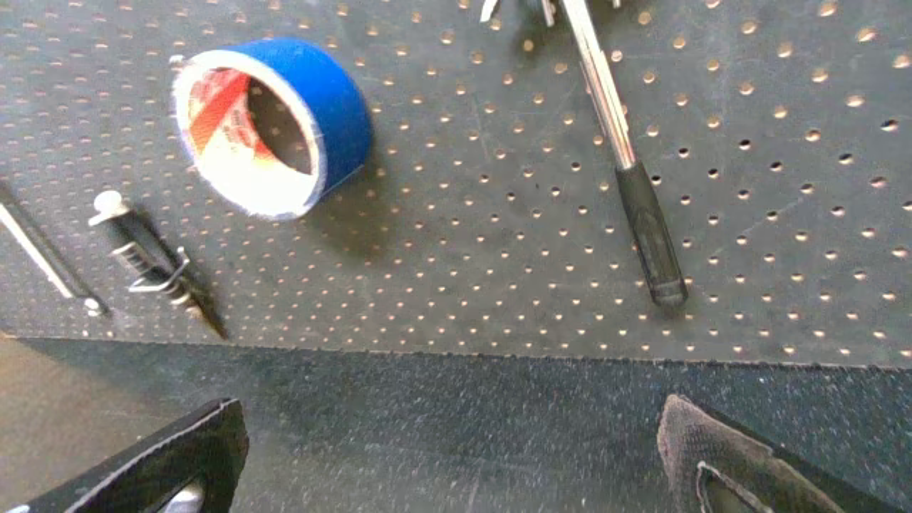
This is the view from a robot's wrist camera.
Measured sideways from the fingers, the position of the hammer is eight centimetres right.
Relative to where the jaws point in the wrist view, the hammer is one centimetre up.
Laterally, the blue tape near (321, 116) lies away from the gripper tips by seven centimetres left.
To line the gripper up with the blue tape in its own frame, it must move three centimetres up.
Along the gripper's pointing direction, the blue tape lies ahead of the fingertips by sixteen centimetres.
